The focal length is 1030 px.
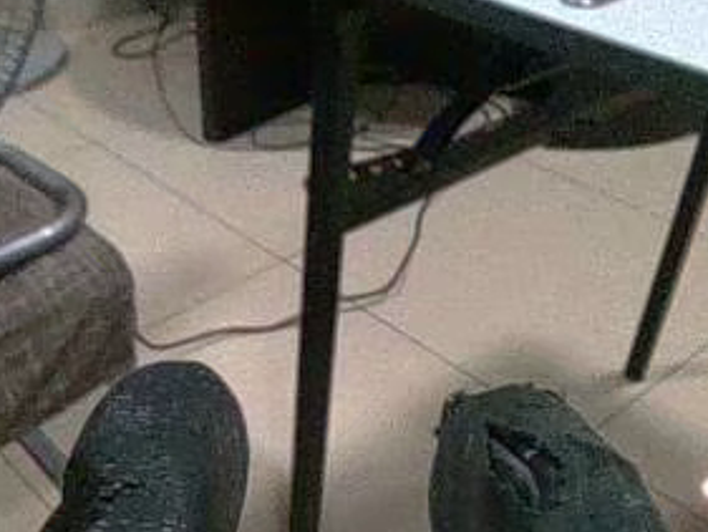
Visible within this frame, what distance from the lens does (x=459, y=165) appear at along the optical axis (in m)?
0.813

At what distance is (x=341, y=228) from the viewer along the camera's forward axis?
0.761 meters

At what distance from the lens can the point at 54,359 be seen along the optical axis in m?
0.788

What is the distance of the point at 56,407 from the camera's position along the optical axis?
2.659 ft

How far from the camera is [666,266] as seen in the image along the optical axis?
122.4cm

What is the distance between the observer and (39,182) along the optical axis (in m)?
0.881

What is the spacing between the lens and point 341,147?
2.380ft

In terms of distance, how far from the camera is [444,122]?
83.5 centimetres

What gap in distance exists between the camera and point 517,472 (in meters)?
0.086
